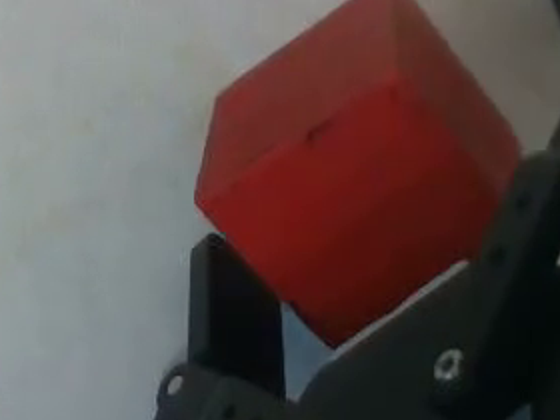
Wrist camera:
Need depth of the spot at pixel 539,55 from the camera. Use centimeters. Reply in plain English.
I'd estimate 26.9 cm.
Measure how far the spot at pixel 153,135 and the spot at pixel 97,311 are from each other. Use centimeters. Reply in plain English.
Roughly 5.4 cm in a straight line.
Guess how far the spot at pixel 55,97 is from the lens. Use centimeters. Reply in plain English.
Around 28.0 cm.
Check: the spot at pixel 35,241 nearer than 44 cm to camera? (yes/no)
yes
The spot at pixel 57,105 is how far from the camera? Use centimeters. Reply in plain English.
The camera is 28.2 cm from the spot at pixel 57,105.
